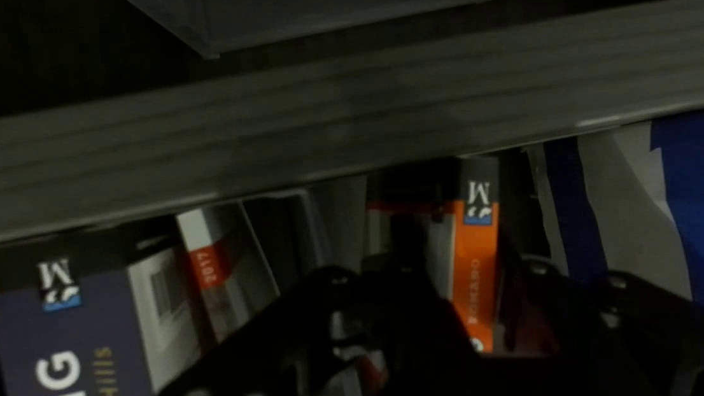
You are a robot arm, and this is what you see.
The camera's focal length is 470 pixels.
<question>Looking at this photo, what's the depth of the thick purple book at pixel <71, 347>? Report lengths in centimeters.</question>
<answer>The camera is separated from the thick purple book at pixel <71, 347> by 12.9 cm.</answer>
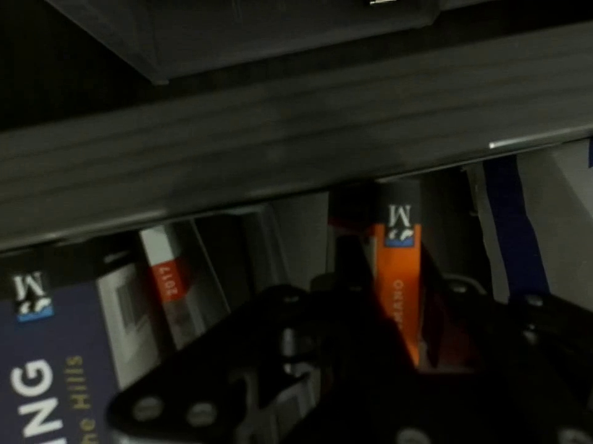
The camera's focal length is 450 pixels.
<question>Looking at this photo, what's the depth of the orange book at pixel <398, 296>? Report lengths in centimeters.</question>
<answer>The camera is separated from the orange book at pixel <398, 296> by 13.8 cm.</answer>
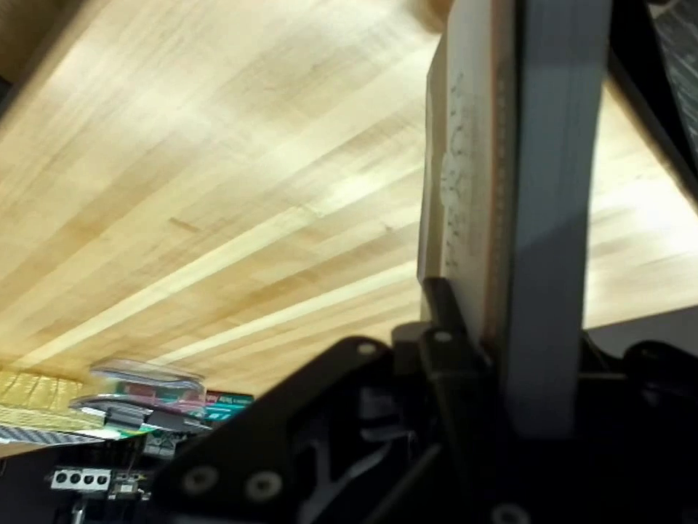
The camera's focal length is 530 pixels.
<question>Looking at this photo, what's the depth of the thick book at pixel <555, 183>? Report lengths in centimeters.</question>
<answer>The camera is separated from the thick book at pixel <555, 183> by 9.0 cm.</answer>
